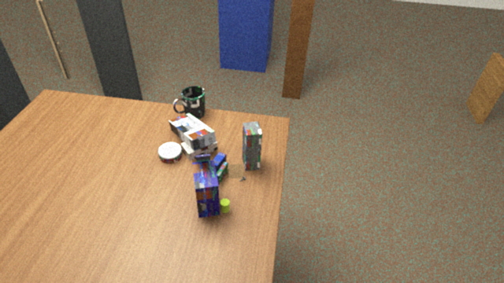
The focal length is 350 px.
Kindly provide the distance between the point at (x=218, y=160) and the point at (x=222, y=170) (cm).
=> 6
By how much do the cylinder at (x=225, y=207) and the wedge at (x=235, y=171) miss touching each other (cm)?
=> 12
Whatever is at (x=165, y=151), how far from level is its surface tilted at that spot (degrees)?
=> 0
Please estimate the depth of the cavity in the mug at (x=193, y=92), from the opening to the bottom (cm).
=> 11
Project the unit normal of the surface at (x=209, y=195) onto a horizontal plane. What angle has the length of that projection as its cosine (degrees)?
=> 0
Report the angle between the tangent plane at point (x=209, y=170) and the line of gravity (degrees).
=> 90
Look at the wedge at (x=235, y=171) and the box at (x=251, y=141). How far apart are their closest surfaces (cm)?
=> 1
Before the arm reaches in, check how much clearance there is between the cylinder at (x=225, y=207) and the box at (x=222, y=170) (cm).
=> 9
